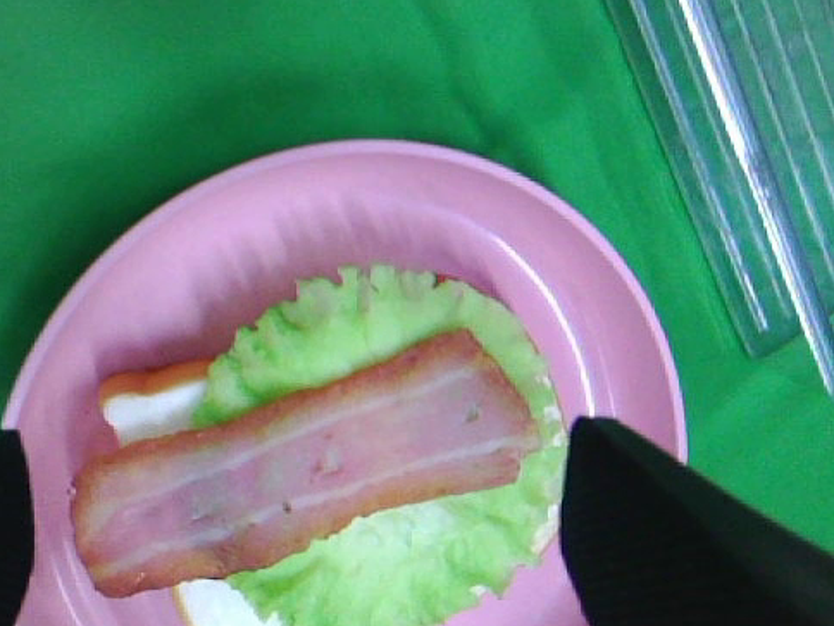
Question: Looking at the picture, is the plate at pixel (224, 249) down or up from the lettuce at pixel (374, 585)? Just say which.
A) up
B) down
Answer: A)

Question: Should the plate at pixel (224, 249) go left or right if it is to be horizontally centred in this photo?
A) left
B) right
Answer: B)

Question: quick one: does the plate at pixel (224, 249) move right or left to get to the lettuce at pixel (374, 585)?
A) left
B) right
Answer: B)

